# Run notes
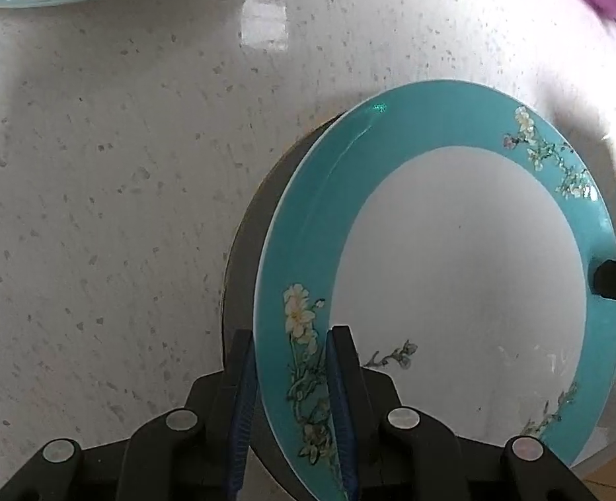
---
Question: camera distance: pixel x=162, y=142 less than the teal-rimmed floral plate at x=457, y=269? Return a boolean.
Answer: false

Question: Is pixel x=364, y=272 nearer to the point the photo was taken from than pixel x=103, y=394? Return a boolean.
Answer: true

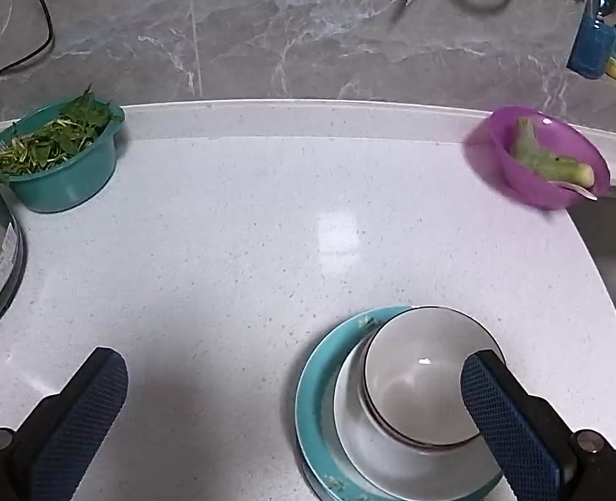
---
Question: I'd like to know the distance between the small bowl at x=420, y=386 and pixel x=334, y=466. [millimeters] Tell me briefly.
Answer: 95 millimeters or so.

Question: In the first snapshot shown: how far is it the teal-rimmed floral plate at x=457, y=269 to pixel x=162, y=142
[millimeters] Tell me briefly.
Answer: It's about 146 millimeters.

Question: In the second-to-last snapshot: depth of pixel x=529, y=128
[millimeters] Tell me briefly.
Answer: About 171 millimeters from the camera.

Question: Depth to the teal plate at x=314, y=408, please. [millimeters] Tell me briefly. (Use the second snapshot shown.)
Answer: Depth: 309 millimeters.

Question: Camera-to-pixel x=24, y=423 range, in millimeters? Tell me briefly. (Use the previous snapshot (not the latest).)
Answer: 146 millimeters, roughly.

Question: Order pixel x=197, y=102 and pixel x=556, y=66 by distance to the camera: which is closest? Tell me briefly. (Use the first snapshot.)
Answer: I'd say pixel x=197, y=102.

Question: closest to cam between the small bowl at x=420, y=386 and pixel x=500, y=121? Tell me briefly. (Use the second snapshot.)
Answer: I'd say the small bowl at x=420, y=386.

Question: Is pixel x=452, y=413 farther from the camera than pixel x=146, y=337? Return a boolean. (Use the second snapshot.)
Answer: false

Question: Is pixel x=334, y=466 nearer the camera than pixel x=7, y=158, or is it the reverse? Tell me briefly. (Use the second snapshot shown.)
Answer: Going with pixel x=334, y=466.

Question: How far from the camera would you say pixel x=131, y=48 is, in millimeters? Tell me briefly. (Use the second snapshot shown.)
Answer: Roughly 493 millimeters.

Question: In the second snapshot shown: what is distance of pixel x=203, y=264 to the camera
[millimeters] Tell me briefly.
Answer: Estimated at 456 millimeters.

